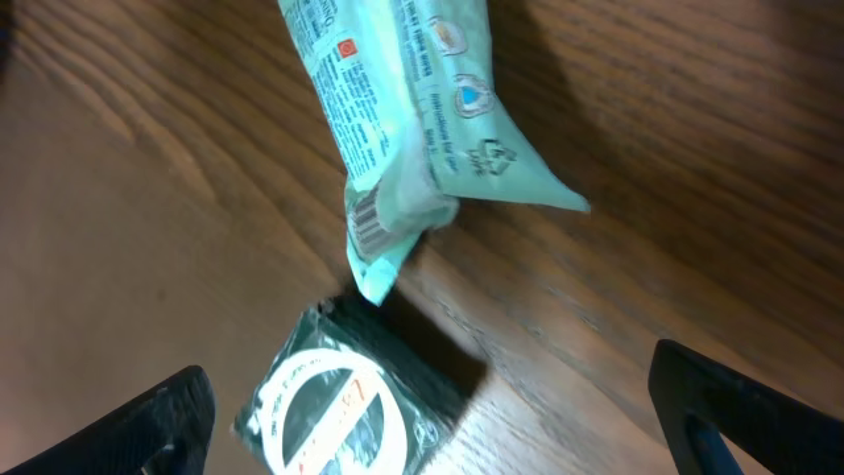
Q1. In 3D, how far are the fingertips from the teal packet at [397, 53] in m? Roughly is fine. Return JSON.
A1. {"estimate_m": 0.09}

